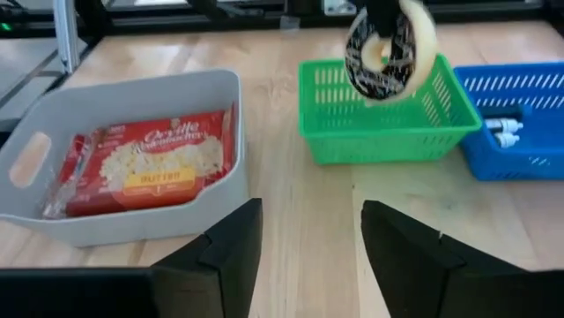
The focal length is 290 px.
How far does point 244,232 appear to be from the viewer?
7.7cm

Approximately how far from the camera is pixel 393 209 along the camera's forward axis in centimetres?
9.4

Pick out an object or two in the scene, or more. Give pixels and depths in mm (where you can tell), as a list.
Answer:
- chocolate-frosted donut (393, 40): 221 mm
- green basket (388, 124)
- popcorn packet (162, 163): 250 mm

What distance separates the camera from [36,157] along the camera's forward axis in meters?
0.276

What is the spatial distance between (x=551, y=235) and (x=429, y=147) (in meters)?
0.115

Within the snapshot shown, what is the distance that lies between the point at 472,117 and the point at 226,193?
0.215 meters

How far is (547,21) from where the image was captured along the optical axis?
16.27 inches

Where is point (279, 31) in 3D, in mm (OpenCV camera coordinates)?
(-7, -214, 469)

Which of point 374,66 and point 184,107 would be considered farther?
point 184,107

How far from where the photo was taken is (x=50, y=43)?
518mm

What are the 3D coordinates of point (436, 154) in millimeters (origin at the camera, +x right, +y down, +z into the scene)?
(145, -6, 269)

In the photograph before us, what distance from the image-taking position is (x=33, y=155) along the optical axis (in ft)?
0.907

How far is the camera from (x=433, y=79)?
307 mm

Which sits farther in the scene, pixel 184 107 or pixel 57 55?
pixel 57 55

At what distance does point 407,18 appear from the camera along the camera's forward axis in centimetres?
21.0

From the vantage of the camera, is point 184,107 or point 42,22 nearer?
point 184,107

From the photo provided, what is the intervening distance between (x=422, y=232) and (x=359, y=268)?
0.169m

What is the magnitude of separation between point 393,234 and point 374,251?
1.6 centimetres
